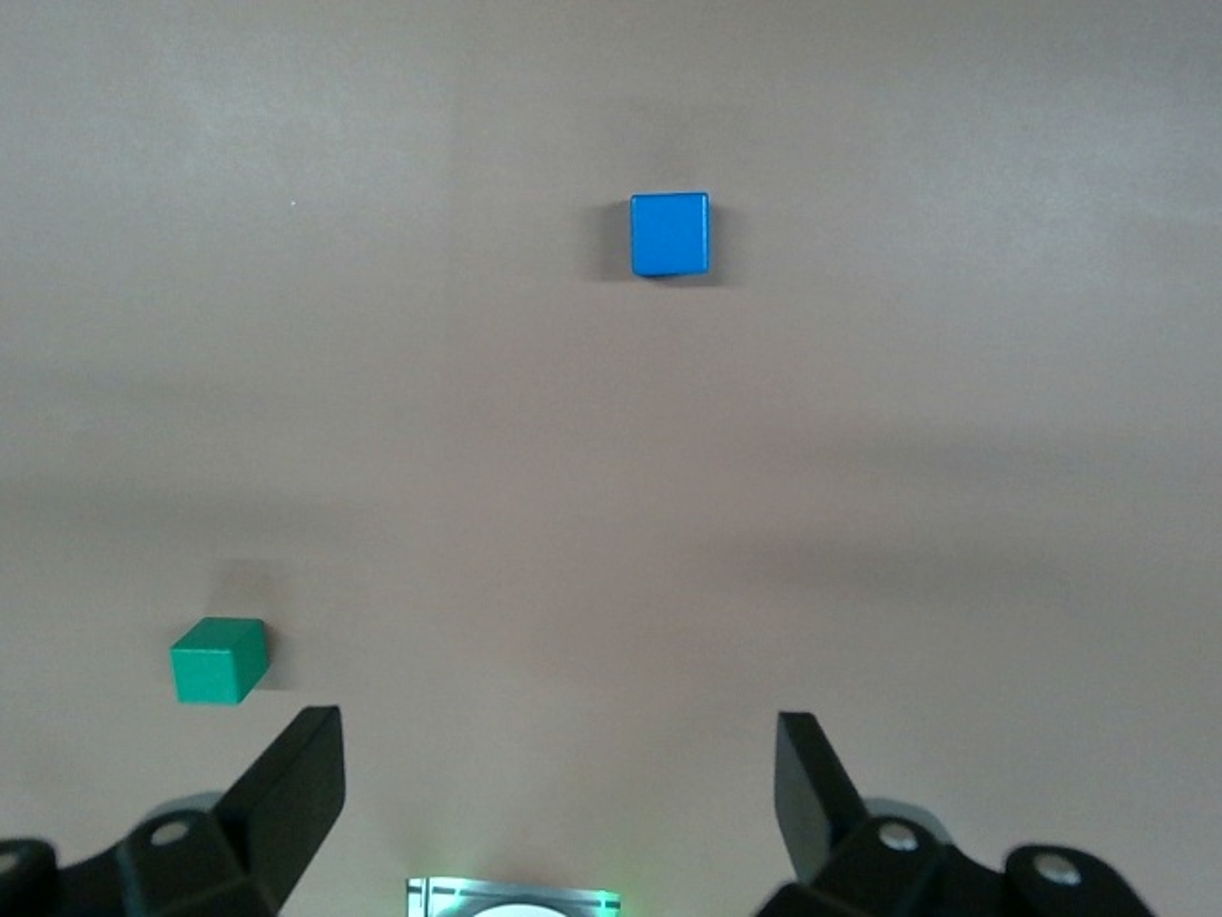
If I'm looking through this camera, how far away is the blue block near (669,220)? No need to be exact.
47 centimetres
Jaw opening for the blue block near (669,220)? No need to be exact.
5 centimetres
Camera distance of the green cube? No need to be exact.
56 centimetres
